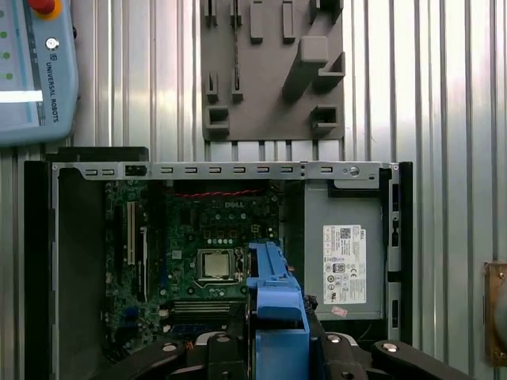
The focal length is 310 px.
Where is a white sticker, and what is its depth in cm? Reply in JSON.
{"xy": [344, 241], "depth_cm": 30.8}
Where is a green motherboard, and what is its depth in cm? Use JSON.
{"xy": [177, 247], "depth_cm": 44.1}
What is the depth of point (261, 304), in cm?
12.8
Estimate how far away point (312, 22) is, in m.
0.453
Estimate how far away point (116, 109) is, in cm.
45.2
